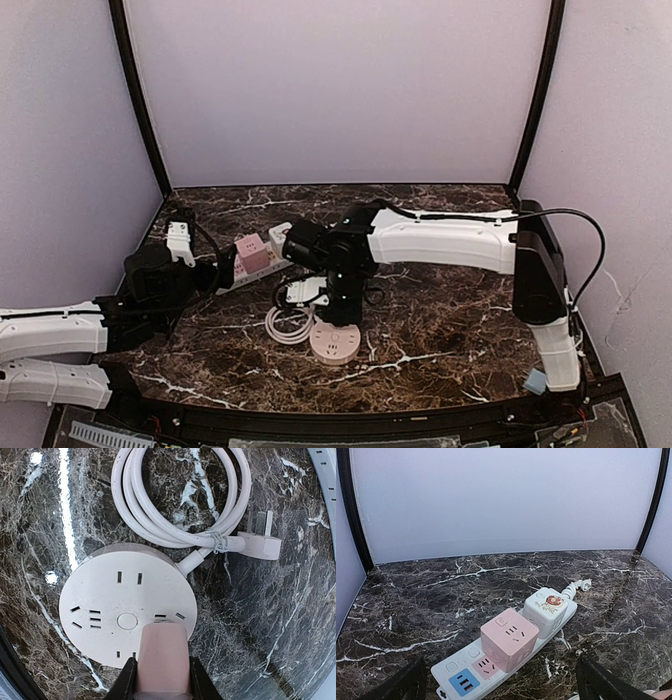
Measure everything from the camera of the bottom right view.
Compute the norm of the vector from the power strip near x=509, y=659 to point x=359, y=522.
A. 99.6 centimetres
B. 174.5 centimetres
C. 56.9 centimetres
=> C
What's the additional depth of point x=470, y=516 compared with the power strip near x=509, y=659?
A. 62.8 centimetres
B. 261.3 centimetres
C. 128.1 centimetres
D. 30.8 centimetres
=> D
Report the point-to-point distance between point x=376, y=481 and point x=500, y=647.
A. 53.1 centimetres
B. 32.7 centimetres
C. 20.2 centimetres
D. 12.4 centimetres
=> A
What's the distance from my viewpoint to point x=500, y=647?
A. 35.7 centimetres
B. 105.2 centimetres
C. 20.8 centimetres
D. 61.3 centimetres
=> C
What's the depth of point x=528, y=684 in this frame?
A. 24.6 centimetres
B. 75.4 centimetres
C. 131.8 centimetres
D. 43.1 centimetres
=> A
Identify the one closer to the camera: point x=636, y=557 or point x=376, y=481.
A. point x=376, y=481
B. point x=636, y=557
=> A
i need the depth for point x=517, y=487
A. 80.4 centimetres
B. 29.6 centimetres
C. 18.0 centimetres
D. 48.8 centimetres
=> D
